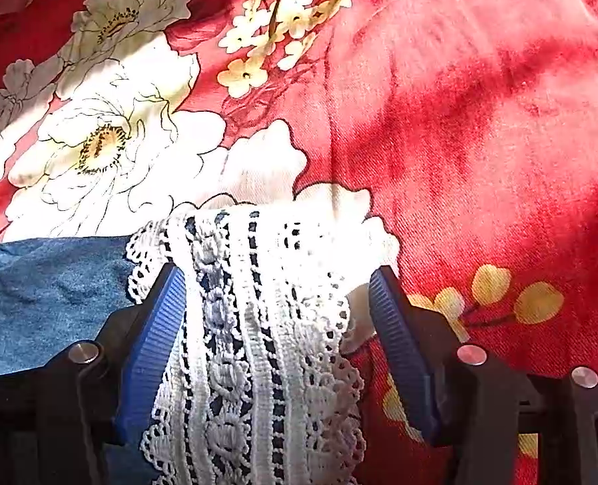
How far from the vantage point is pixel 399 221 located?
0.134 metres

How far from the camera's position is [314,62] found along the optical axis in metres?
0.172

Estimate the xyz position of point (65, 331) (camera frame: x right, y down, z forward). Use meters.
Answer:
(-0.087, 0.037, 0.136)

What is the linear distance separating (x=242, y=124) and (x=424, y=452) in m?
0.151

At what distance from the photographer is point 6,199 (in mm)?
232

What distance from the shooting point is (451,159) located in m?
0.133

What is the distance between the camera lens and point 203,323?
11.9 cm

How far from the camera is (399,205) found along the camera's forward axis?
136 millimetres

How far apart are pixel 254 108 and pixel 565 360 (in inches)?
6.42

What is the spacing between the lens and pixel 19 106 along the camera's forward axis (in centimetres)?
28.2

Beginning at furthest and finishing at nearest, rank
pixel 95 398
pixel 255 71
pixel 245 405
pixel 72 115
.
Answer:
pixel 72 115 → pixel 255 71 → pixel 245 405 → pixel 95 398

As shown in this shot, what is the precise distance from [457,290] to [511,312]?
0.063ft

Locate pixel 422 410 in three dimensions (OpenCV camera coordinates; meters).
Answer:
(0.024, 0.034, 0.074)

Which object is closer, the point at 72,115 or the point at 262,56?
the point at 262,56

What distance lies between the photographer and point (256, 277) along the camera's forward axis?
0.118 m

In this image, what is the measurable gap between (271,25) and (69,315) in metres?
0.189

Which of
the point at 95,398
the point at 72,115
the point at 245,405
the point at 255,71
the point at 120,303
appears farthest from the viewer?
the point at 72,115

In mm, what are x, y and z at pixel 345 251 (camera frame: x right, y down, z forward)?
(16, 3, 135)

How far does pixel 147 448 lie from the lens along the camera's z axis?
116 millimetres

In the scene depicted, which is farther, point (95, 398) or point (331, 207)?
point (331, 207)

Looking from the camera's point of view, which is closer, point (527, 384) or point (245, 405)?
point (527, 384)

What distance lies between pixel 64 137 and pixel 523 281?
0.891 feet

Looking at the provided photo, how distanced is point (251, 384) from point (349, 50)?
142 millimetres
